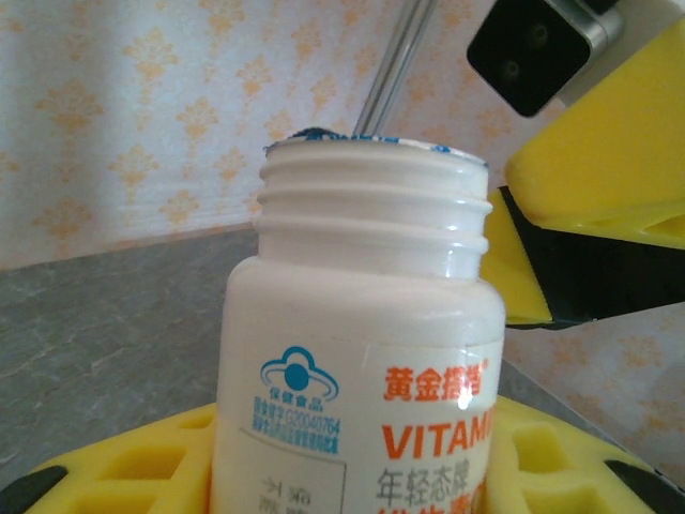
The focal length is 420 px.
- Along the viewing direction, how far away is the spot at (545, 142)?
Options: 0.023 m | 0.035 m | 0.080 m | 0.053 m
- 0.080 m
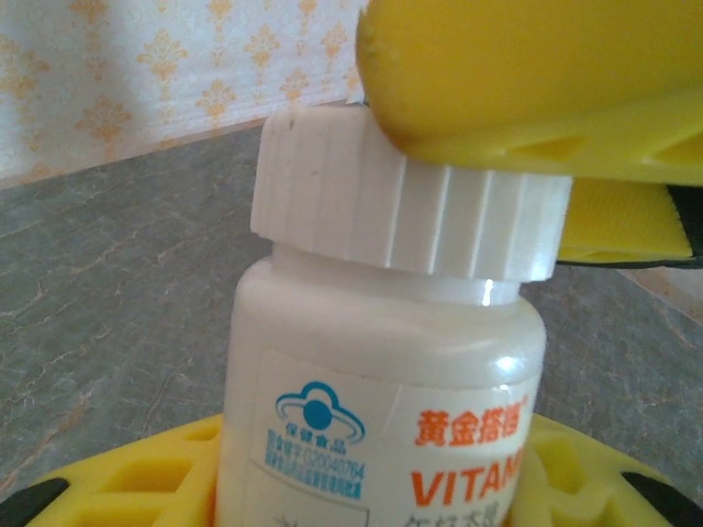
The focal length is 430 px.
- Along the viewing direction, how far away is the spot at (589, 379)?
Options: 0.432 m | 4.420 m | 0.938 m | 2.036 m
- 0.432 m
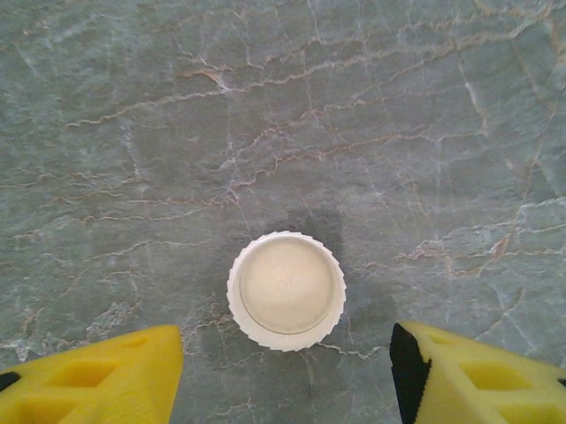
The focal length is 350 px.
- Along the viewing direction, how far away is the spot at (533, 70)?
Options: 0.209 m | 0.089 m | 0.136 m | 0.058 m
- 0.136 m
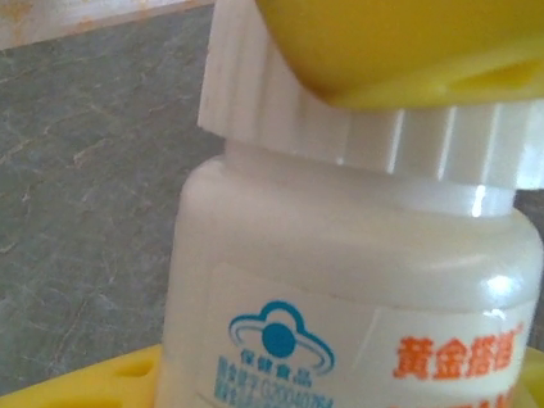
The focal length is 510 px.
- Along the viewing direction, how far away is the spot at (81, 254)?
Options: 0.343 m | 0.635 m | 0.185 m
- 0.343 m
